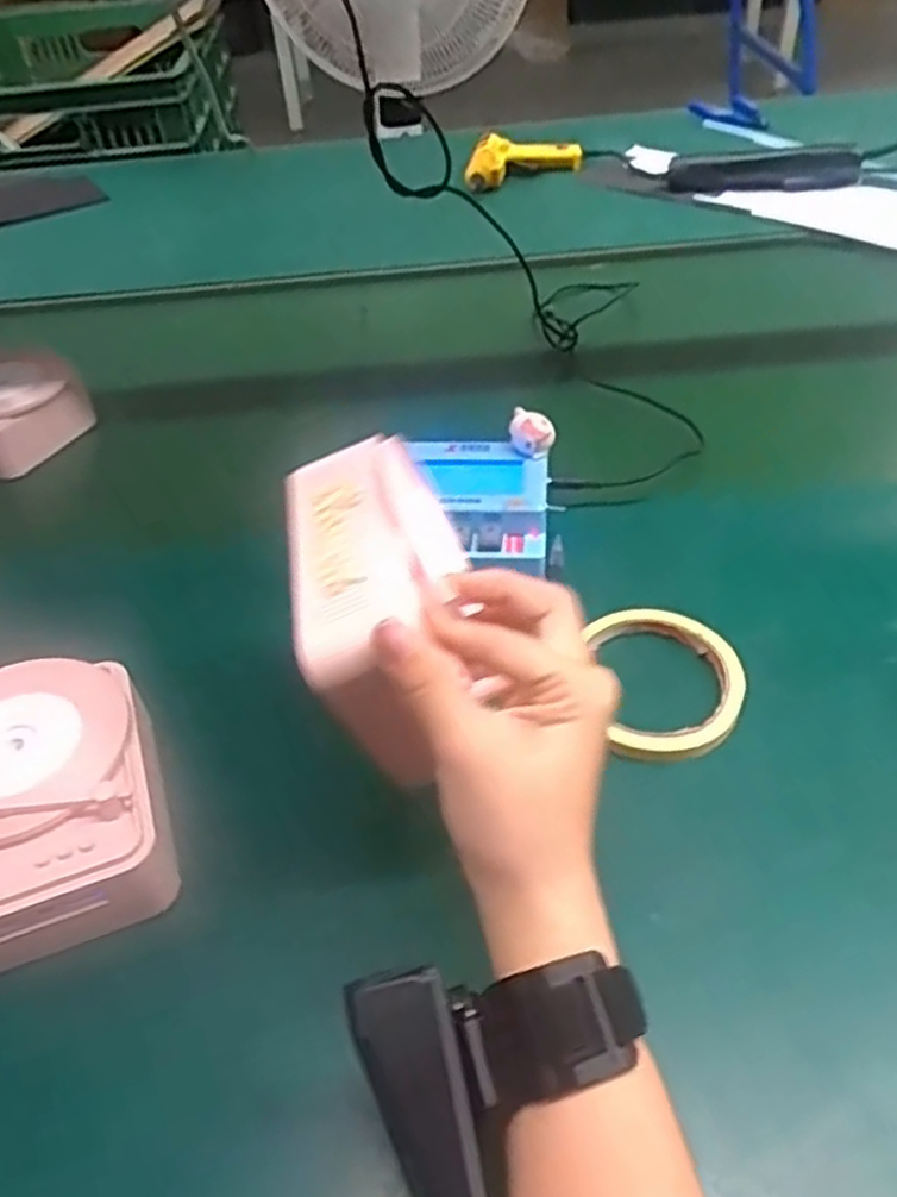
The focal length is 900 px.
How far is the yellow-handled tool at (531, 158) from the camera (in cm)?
102.4
